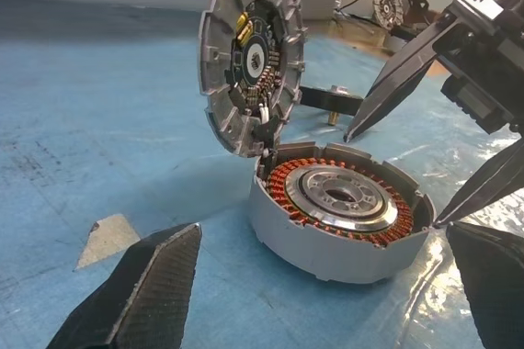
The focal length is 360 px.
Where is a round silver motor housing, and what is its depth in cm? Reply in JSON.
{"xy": [325, 254], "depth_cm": 15.1}
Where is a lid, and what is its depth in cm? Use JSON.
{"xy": [252, 36], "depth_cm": 15.6}
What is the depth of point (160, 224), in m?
0.177
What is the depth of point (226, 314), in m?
0.144
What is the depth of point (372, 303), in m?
0.166
